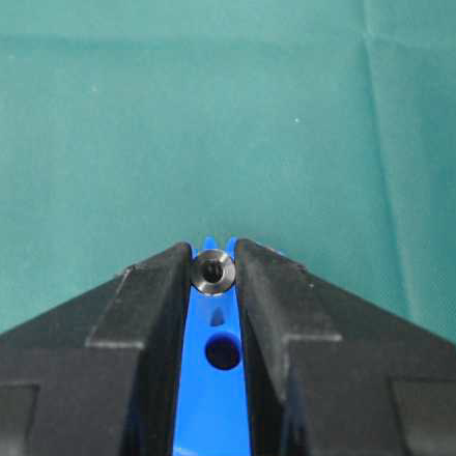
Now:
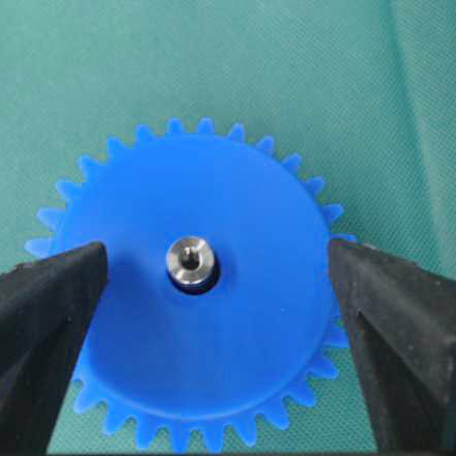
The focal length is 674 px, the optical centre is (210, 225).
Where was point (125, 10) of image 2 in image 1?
[173, 133]
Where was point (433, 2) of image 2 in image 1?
[414, 136]
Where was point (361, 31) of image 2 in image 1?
[356, 157]
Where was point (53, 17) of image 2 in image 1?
[117, 136]
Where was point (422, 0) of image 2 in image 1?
[405, 134]
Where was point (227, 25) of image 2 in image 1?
[252, 148]
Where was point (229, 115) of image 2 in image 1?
[252, 220]
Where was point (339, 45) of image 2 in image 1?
[339, 167]
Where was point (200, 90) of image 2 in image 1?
[230, 199]
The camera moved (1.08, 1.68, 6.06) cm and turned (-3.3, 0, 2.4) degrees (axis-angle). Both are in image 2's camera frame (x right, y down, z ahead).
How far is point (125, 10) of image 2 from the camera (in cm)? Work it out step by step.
In image 1: (173, 133)
Lens distortion: small
Without the rotation = (173, 133) rotated by (3.3, 0, -2.4) degrees = (168, 95)
Parallax in y = 95 - 10 = 85 px
Pixels from centre = 95 - 225 = -130 px
Depth = (focal length × move down - pixels from centre × move ahead) / parallax = (674 × 1.68 - (-130) × 6.06) / 85 = (1132.32 - (-787.8)) / 85 = 1920.12 / 85 = 22.6 cm
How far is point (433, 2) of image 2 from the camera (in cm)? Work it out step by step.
In image 1: (414, 136)
Lens distortion: small
Without the rotation = (414, 136) rotated by (3.3, 0, -2.4) degrees = (411, 88)
Parallax in y = 88 - 2 = 86 px
Pixels from centre = 88 - 225 = -137 px
Depth = (focal length × move down - pixels from centre × move ahead) / parallax = (674 × 1.68 - (-137) × 6.06) / 86 = (1132.32 - (-830.22)) / 86 = 1962.54 / 86 = 22.8 cm
